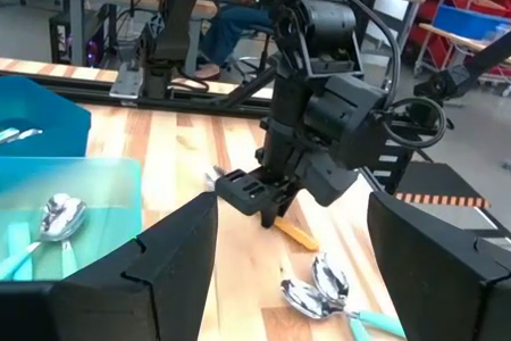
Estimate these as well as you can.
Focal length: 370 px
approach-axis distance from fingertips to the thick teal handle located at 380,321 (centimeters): 19.1
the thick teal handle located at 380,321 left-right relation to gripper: right
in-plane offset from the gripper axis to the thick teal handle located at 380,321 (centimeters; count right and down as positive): (11.2, 23.9)
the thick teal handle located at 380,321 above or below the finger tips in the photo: below
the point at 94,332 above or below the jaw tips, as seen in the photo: below
